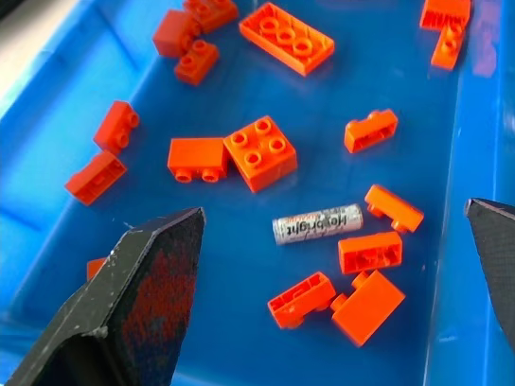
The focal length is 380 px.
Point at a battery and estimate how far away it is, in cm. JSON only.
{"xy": [325, 222], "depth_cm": 18.6}
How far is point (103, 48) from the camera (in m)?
0.209
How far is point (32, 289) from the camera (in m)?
0.184
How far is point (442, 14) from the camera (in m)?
0.245
